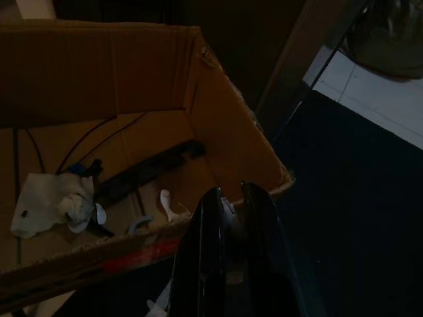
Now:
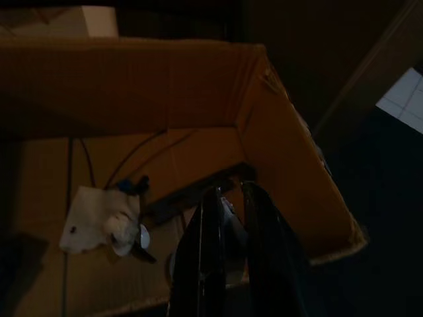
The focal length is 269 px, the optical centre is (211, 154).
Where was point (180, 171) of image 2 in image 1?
[132, 152]
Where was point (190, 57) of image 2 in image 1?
[129, 39]
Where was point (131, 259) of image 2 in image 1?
[88, 235]
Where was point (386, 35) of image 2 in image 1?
[304, 15]
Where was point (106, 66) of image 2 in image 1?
[45, 49]
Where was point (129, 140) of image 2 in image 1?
[79, 127]
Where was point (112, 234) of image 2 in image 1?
[66, 213]
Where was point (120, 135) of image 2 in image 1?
[69, 123]
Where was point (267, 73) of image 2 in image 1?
[203, 51]
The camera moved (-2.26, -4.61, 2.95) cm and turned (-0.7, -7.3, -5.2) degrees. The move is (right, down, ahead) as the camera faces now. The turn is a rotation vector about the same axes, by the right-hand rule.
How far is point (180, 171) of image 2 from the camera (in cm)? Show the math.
Match in image 1: (132, 152)
Lens distortion: small
Corrected for the turn = (132, 152) rotated by (0.7, 7.3, 5.2) degrees = (169, 143)
Disparity in y = 143 - 171 = -28 px
Pixels from centre = 143 - 154 = -11 px
Depth = (focal length * move down - pixels from centre * move ahead) / disparity = (269 * (-4.61) - (-11) * 2.95) / (-28) = (-1240.09 - (-32.45)) / (-28) = -1207.64 / (-28) = 43.1 cm
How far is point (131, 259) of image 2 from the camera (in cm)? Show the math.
Match in image 1: (88, 235)
Lens distortion: small
Corrected for the turn = (88, 235) rotated by (0.7, 7.3, 5.2) degrees = (121, 218)
Disparity in y = 218 - 259 = -41 px
Pixels from centre = 218 - 154 = 64 px
Depth = (focal length * move down - pixels from centre * move ahead) / disparity = (269 * (-4.61) - 64 * 2.95) / (-41) = (-1240.09 - 188.8) / (-41) = -1428.89 / (-41) = 34.9 cm
